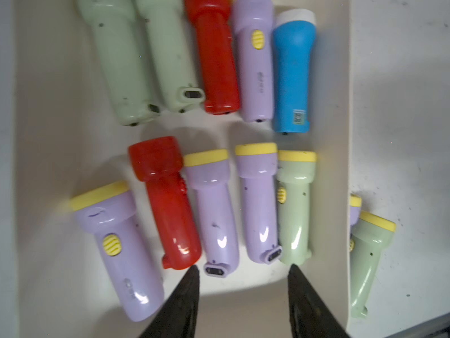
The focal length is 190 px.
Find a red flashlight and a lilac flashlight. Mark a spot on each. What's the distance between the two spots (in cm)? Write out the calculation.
Red flashlight: pixel (154, 155), depth ≈ 16.9 cm
Lilac flashlight: pixel (257, 155), depth ≈ 18.7 cm
Difference in the image plane ≈ 9.3 cm
Depth difference = 18.7 − 16.9 = 1.8 cm
Straight-line distance = √(difference in the image plane² + depth difference²) = √(9.3² + 1.8²) = 9.5 cm
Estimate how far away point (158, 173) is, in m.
0.172
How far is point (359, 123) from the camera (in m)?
0.266
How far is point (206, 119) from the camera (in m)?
0.218
